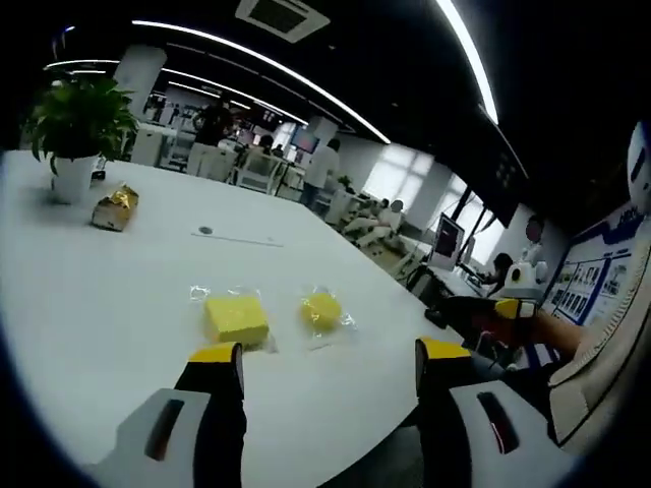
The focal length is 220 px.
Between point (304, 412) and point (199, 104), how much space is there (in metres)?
6.646

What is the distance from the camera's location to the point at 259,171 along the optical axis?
270.3 centimetres

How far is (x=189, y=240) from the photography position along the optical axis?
44.2 centimetres

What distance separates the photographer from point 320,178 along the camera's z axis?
349.6 cm

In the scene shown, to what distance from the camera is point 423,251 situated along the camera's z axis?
2110 mm

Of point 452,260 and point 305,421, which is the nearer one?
point 305,421

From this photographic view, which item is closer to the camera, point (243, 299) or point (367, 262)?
point (243, 299)

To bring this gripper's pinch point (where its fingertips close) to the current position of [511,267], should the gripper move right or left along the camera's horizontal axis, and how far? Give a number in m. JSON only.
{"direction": "right", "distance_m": 0.327}

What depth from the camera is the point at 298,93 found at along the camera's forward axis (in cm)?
473.3

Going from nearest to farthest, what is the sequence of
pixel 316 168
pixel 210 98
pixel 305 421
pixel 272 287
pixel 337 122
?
1. pixel 305 421
2. pixel 272 287
3. pixel 316 168
4. pixel 210 98
5. pixel 337 122

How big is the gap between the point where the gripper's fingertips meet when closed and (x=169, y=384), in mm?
221

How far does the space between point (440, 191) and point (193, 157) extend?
5.004 meters

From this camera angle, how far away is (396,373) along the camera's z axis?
0.358 metres

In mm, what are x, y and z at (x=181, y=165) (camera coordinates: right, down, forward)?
(-2004, -1081, 2271)

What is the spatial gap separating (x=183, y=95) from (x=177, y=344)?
646.7 centimetres

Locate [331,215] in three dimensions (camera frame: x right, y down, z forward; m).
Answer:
(0.032, -0.632, 4.522)

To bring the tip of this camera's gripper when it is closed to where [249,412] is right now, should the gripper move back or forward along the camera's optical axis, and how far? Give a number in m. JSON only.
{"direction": "forward", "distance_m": 0.064}

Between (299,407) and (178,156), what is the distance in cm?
314.8

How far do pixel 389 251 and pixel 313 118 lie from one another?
4.723m

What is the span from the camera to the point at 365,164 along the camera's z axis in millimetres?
5901

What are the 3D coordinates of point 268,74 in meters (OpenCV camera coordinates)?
(-1.523, -4.216, 3.944)

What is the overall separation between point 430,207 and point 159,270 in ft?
17.236

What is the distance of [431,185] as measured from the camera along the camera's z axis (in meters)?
4.719

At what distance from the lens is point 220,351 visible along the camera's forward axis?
0.284 feet

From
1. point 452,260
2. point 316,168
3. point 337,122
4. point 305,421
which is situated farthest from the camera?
point 337,122

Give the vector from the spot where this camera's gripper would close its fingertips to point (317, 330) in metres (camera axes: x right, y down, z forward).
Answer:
(-0.020, 0.115, 0.268)

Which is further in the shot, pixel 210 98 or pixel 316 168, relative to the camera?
pixel 210 98
